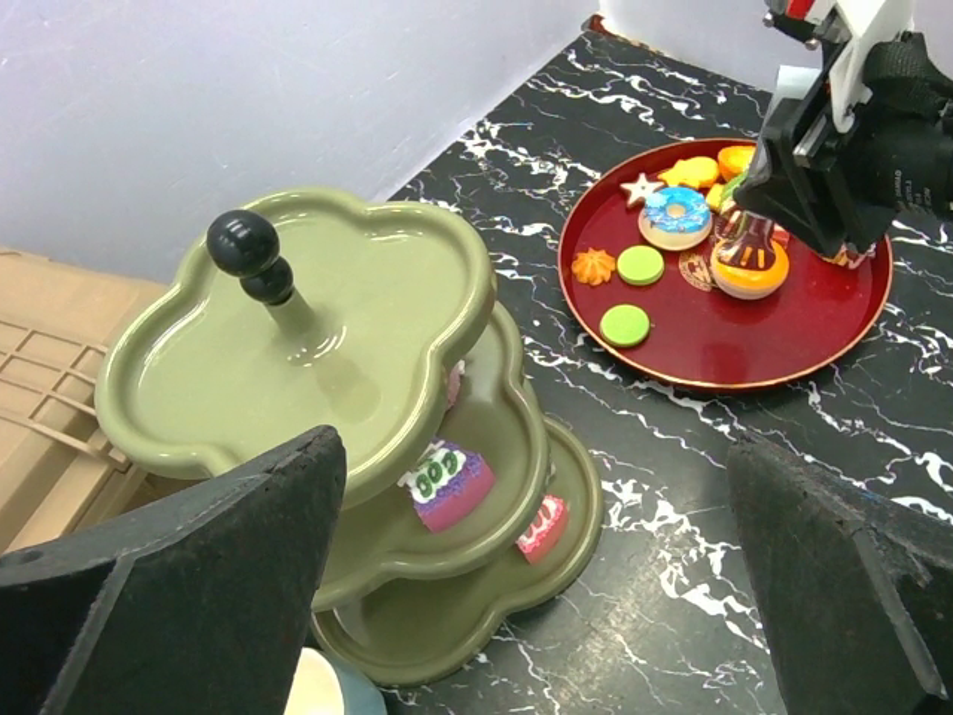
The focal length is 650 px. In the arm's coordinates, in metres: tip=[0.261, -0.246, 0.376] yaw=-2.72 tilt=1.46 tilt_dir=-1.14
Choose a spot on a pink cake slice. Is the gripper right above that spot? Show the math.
Pink cake slice: at (447, 483)
Spot straight below the gripper: (601, 668)
Gap right in the picture ≈ -0.076 m
Gap up in the picture ≈ 0.076 m
Picture right, in the arm's axes = (cos(yaw), sin(yaw)) = (cos(-2.72), sin(-2.72)) = (-0.912, -0.409)
Picture up, in the arm's axes = (-sin(yaw), cos(yaw)) = (0.409, -0.912)
Move = gap right × picture right + gap up × picture up = -0.076 × (-0.912, -0.409) + 0.076 × (0.409, -0.912) = (0.100, -0.038) m
Goal = tip + move = (0.261, -0.246) + (0.100, -0.038) = (0.361, -0.284) m
Distance to move = √(0.100² + (-0.038)²) = 0.107 m
Lined up (within 0.02 m)? 0.107 ≥ 0.02, so no
